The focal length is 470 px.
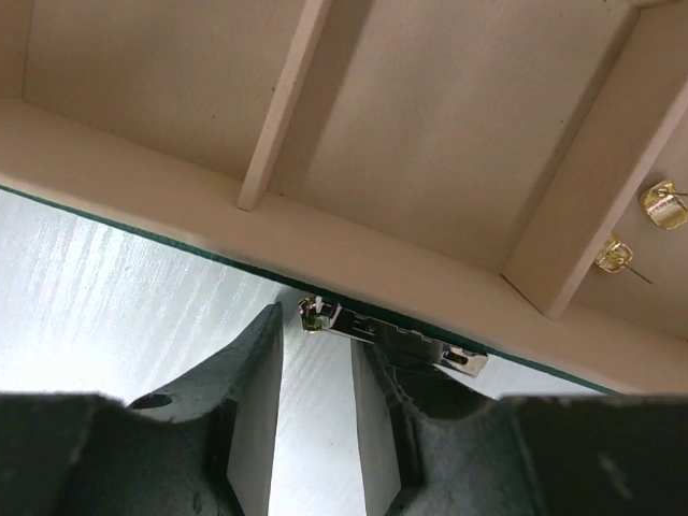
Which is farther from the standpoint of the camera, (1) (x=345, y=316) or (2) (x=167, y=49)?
(2) (x=167, y=49)

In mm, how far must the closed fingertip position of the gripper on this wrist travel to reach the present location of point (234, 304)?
26

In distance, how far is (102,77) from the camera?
0.122 m

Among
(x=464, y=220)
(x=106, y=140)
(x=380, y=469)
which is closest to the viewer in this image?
(x=380, y=469)

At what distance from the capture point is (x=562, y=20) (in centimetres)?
12.6

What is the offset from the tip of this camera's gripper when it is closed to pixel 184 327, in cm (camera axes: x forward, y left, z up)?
(0.3, 4.4, -0.6)

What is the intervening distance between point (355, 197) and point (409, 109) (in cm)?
2.9

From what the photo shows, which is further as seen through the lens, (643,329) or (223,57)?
(643,329)

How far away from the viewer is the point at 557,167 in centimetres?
13.8

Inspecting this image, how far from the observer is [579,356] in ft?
0.324

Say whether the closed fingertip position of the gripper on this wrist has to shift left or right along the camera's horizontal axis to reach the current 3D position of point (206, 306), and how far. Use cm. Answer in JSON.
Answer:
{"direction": "left", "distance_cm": 3.6}

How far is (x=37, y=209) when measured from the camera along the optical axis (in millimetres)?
136

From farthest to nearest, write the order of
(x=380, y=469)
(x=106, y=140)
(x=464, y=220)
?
(x=464, y=220) → (x=106, y=140) → (x=380, y=469)

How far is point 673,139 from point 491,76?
0.057m

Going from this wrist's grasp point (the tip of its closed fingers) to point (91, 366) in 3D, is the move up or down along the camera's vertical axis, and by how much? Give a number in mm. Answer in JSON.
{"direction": "down", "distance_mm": 20}

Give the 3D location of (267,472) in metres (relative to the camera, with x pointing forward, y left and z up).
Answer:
(0.104, 0.018, -0.049)

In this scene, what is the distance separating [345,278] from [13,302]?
12.3cm

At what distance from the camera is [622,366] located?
0.103 meters

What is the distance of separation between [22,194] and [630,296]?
0.545 ft

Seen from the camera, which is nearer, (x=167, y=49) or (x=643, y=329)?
(x=167, y=49)

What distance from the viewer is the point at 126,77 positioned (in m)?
0.123

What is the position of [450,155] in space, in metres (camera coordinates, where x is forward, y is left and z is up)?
(0.135, -0.030, 0.029)

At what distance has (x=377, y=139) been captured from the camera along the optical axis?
132 millimetres

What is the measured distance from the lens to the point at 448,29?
4.89 inches

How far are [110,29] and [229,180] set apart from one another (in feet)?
0.162

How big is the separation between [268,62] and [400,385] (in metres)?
0.091

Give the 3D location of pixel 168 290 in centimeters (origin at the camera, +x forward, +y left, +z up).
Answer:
(14.7, 5.7, -1.1)
